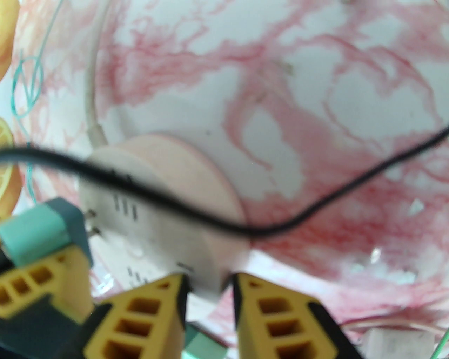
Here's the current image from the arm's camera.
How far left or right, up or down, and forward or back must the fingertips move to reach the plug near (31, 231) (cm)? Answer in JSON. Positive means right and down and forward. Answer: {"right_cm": -7.9, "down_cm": -2.7, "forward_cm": -0.4}
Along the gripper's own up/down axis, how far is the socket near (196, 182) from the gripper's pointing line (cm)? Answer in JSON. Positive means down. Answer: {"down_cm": -4.1}
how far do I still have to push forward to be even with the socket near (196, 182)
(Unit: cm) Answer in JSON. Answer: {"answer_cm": 1.8}
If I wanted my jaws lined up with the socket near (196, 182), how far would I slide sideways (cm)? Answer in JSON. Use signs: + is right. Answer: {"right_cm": -0.7}
